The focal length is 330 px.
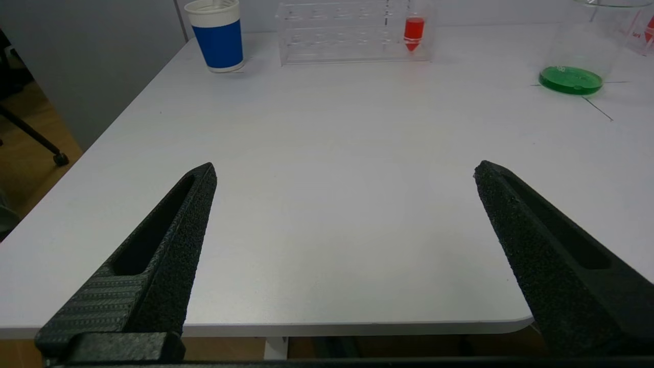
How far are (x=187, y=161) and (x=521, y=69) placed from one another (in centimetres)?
46.6

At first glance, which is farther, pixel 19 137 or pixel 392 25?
pixel 19 137

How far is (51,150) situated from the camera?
4.932 feet

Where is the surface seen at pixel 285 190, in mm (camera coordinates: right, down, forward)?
(-36, 9, 306)

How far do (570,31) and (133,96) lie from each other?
3.104ft

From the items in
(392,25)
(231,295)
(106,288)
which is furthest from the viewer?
(392,25)

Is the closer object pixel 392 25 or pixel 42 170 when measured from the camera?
pixel 392 25

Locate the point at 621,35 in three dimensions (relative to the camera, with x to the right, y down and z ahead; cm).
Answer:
(33.1, -16.2, 36.4)

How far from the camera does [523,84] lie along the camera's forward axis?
435mm

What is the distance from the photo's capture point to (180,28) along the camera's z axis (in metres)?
0.73

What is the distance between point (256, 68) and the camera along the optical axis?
0.52 m

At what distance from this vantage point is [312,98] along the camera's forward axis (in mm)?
433

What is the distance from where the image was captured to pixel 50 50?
2.631 feet

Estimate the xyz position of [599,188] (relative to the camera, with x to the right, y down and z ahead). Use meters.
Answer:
(0.243, 0.006, 0.287)

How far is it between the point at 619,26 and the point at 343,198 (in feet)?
1.18

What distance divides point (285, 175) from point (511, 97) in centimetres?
30.5

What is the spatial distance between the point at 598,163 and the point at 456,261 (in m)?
0.20

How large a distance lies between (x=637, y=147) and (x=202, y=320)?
427 millimetres

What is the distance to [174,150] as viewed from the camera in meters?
0.36

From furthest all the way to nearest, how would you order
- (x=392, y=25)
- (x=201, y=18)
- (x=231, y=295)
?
(x=392, y=25) → (x=201, y=18) → (x=231, y=295)

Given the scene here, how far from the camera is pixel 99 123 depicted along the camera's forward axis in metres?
0.96

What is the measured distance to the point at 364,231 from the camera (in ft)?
0.87

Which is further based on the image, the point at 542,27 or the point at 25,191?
the point at 25,191
